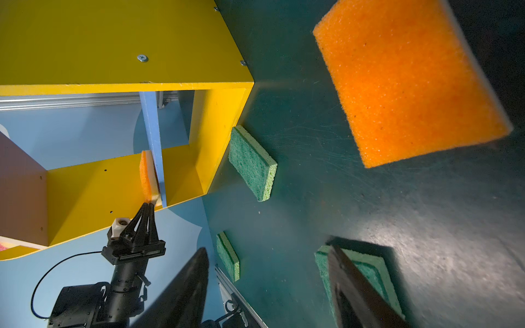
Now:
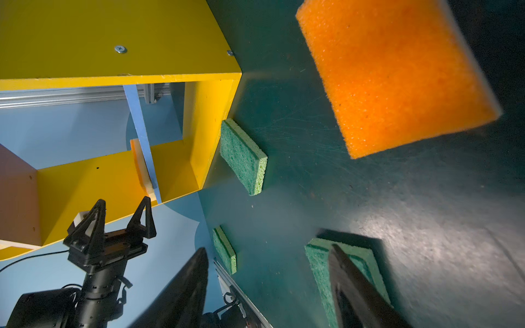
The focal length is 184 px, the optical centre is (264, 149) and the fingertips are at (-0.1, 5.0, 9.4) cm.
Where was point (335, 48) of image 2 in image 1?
[351, 63]
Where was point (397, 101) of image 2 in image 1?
[412, 115]
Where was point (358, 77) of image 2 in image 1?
[374, 91]
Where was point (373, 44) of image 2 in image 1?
[389, 61]
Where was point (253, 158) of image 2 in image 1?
[263, 165]
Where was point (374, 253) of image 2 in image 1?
[386, 261]
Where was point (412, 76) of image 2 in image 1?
[427, 92]
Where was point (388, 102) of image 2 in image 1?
[403, 115]
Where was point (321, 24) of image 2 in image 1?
[338, 41]
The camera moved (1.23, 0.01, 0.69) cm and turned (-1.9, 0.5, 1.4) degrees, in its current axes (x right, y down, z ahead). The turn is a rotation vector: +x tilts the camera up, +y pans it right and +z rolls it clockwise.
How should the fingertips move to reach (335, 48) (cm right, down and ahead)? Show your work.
Match in image 1: (351, 63)
Lens distortion: small
With the camera's turn undone = (351, 63) rotated by (1.9, -0.5, -1.4) degrees = (348, 54)
Shift in x = 348 - 335 = 13 px
Pixels from centre = 348 - 264 = 84 px
Depth = (focal length × move right - pixels from centre × move ahead) / shift = (184 × 1.23 - 84 × 0.69) / 13 = (226.32 - 57.96) / 13 = 168.36 / 13 = 13.0 cm
Right of the camera ≈ 5.0 cm
Down from the camera ≈ -6.7 cm
Offset = (right, down, depth) - fingertips = (5.0, -6.7, 13.0) - (-0.1, 5.0, 9.4) = (5.1, -11.7, 3.6) cm
Between the fingers? no
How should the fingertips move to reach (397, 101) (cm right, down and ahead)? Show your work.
Match in image 1: (412, 115)
Lens distortion: small
With the camera's turn undone = (412, 115) rotated by (1.9, -0.5, -1.4) degrees = (409, 105)
Shift in x = 409 - 397 = 12 px
Pixels from centre = 409 - 264 = 145 px
Depth = (focal length × move right - pixels from centre × move ahead) / shift = (184 × 1.23 - 145 × 0.69) / 12 = (226.32 - 100.05) / 12 = 126.27 / 12 = 10.5 cm
Right of the camera = (x - centre x) × depth / focal length = (397 - 264) × 10.5 / 184 = 7.6 cm
Down from the camera = (y - centre y) × depth / focal length = (101 - 149) × 10.5 / 184 = -2.7 cm
Offset = (right, down, depth) - fingertips = (7.6, -2.7, 10.5) - (-0.1, 5.0, 9.4) = (7.7, -7.7, 1.1) cm
Between the fingers? no
